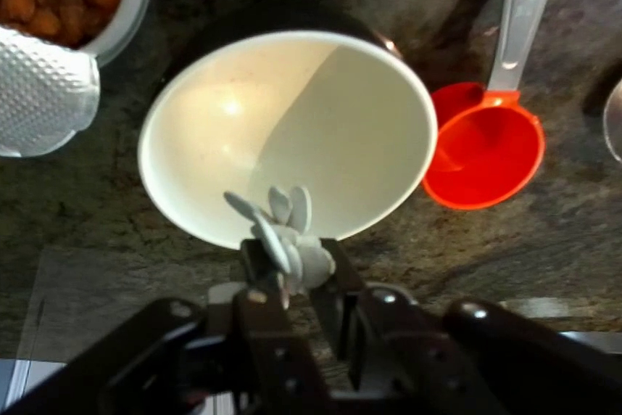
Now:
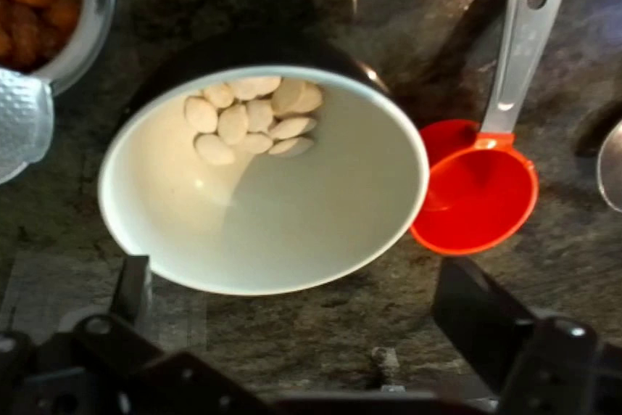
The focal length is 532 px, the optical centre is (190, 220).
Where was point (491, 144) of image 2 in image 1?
[497, 101]
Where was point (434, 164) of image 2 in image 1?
[444, 122]
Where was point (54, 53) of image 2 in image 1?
[99, 30]
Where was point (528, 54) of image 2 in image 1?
[529, 15]
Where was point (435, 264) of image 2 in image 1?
[452, 227]
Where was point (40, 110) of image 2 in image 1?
[88, 81]
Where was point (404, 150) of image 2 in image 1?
[413, 106]
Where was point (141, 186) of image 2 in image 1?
[174, 152]
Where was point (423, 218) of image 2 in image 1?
[436, 177]
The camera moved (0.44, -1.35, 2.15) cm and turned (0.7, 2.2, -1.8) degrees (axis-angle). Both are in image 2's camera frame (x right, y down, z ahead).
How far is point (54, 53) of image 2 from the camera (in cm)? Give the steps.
Same point in image 1: (99, 30)
Lens distortion: small
Without the rotation = (99, 30) rotated by (-0.7, -2.2, 1.8) degrees = (84, 33)
Disparity in x = 84 - 54 = 30 px
Pixels from centre = 84 - 190 = -106 px
Depth = (focal length × move right - pixels from centre × move ahead) / disparity = (532 × 0.44 - (-106) × 2.15) / 30 = (234.08 - (-227.9)) / 30 = 461.98 / 30 = 15.4 cm
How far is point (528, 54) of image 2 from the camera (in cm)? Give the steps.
Same point in image 1: (529, 15)
Lens distortion: small
Without the rotation = (529, 15) rotated by (-0.7, -2.2, 1.8) degrees = (505, 37)
Disparity in x = 505 - 528 = -23 px
Pixels from centre = 505 - 190 = 315 px
Depth = (focal length × move right - pixels from centre × move ahead) / disparity = (532 × 0.44 - 315 × 2.15) / (-23) = (234.08 - 677.25) / (-23) = -443.17 / (-23) = 19.3 cm
